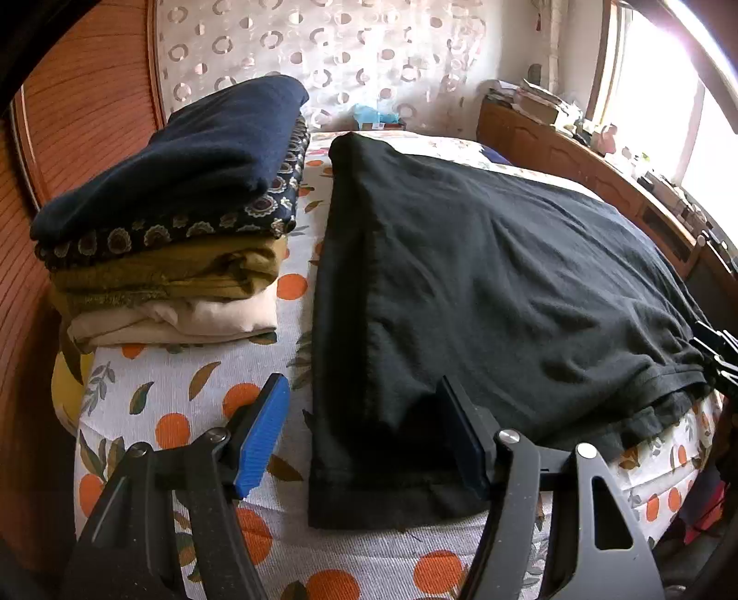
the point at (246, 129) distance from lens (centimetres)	10
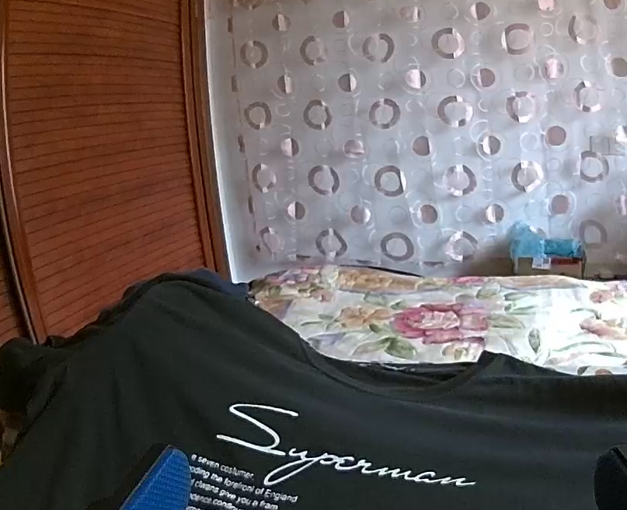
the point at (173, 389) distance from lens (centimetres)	39
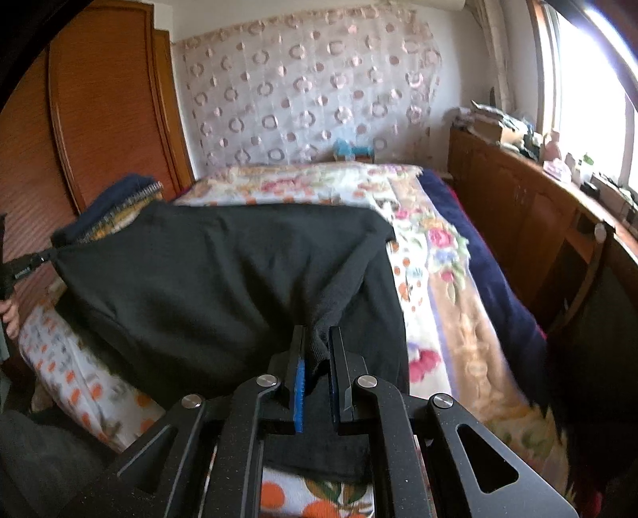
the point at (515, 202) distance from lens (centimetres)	103
